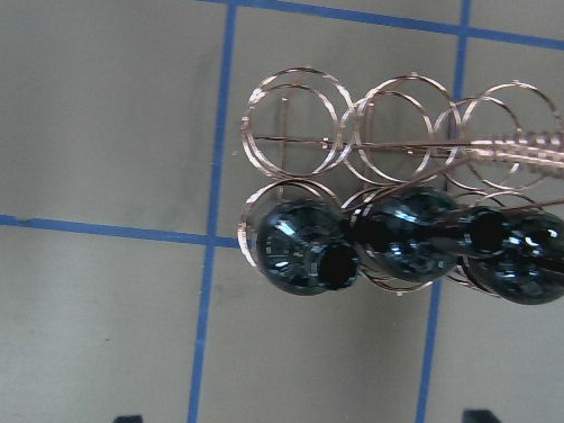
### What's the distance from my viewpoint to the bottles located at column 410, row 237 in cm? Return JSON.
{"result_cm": 35.9}

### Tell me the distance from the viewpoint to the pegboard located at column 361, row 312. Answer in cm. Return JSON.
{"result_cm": null}

